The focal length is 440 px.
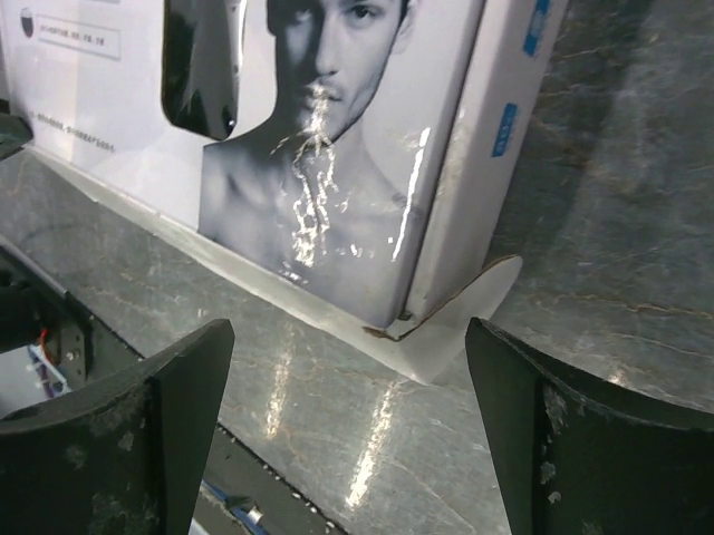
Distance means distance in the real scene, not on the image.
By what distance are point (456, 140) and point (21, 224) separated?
1.614 feet

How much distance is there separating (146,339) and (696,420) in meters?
0.360

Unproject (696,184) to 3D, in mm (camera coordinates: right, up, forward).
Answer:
(106, 26, 133)

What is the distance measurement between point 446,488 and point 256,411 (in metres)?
0.134

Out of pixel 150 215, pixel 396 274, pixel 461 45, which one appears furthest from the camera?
pixel 150 215

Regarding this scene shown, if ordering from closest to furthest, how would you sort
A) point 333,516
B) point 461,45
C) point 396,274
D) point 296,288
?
point 461,45, point 396,274, point 296,288, point 333,516

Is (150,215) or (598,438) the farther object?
(150,215)

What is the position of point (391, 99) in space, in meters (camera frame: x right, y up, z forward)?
(0.009, 0.044, 0.113)

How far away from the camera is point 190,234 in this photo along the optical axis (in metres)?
0.174

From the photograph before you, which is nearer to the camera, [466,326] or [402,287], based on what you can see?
[402,287]

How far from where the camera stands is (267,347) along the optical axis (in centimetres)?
26.7

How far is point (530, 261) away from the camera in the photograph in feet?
0.549

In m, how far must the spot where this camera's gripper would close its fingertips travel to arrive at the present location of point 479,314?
0.052

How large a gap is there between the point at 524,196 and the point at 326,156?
0.265 ft

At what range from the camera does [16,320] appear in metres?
0.408

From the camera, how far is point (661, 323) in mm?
148

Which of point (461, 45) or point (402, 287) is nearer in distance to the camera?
point (461, 45)

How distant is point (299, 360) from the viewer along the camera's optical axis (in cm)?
25.4

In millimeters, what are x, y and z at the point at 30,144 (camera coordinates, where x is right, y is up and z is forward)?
(-182, 70, 242)

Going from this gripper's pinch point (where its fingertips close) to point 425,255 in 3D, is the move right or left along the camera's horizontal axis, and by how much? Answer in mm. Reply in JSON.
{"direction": "right", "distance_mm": 22}

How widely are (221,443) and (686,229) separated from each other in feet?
1.010

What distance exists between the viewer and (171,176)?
0.172 m

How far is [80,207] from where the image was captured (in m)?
0.360

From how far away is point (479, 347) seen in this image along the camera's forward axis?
0.137 metres

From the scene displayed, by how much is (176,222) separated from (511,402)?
14.0cm

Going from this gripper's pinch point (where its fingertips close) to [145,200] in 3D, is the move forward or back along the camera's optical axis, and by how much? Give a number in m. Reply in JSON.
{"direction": "forward", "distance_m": 0.037}

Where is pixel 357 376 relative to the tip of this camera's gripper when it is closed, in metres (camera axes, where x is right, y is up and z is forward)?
(0.003, -0.036, 0.082)
